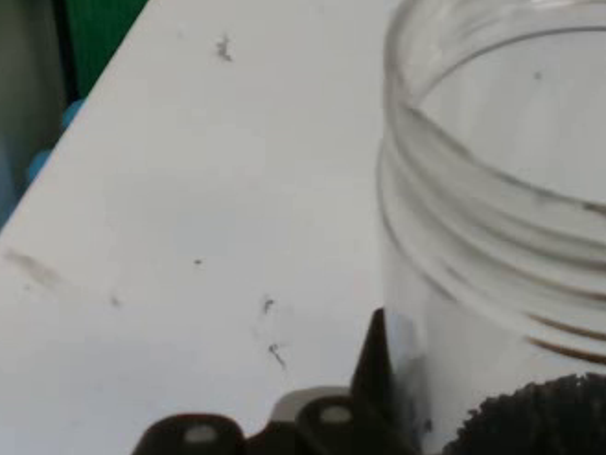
Quick one: the spot at pixel (69, 85) nearer the lens than the spot at pixel (150, 367)? True or false? -> False
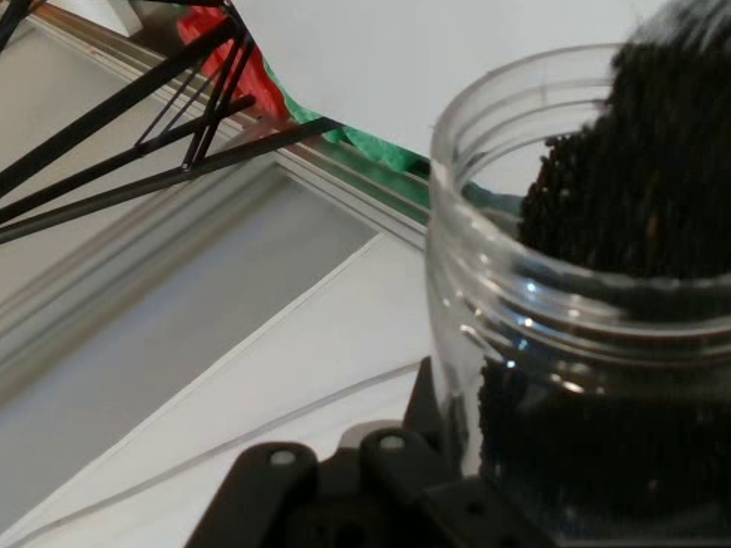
Quick one: the spot at pixel (268, 297) nearer the lens than the spot at pixel (46, 58)? True or false? -> True
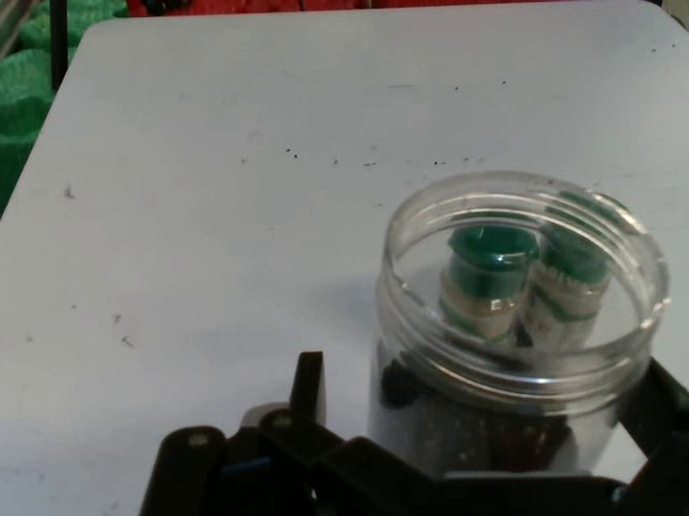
Quick one: the spot at pixel (36, 430) nearer the lens than the spot at pixel (378, 263)? True or false? -> True
